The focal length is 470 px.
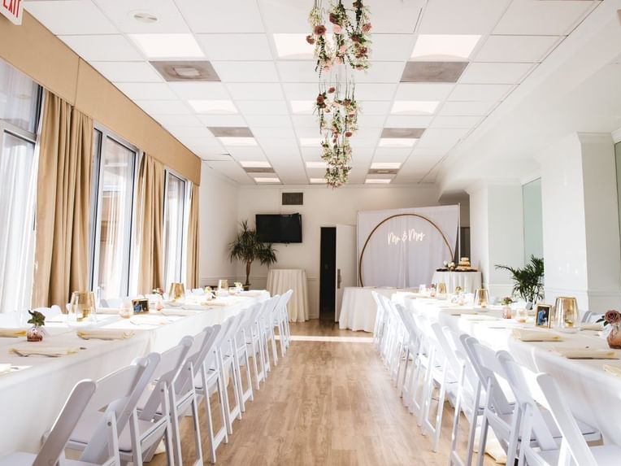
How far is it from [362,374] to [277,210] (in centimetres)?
715

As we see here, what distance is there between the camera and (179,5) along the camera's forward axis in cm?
386

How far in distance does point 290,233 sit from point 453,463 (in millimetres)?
9185

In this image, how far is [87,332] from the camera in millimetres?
2548

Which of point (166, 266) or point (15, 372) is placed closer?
point (15, 372)

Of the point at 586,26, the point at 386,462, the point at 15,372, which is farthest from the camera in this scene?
the point at 586,26

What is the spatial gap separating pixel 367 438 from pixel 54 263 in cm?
348

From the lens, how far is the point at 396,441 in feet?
10.9

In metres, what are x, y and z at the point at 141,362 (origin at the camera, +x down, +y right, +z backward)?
(0.47, -0.62, -1.74)

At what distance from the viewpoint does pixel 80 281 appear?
5125 millimetres

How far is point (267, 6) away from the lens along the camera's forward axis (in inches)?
151

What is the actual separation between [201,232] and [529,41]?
716 centimetres

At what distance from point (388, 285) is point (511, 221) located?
10.3 ft

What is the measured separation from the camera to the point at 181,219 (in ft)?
29.4

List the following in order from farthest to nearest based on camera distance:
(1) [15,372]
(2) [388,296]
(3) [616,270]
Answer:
(2) [388,296]
(3) [616,270]
(1) [15,372]

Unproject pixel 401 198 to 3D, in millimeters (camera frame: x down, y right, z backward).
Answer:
(-879, 2283, -11800)

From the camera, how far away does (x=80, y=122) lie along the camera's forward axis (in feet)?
17.0

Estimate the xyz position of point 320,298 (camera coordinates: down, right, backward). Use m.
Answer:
(1.85, 0.29, -13.41)

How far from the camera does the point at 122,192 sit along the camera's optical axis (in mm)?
6737

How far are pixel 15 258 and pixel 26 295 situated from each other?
1.25 ft

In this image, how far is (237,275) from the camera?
39.6 ft

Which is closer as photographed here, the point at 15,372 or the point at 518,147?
the point at 15,372

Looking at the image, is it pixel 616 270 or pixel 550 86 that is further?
pixel 616 270
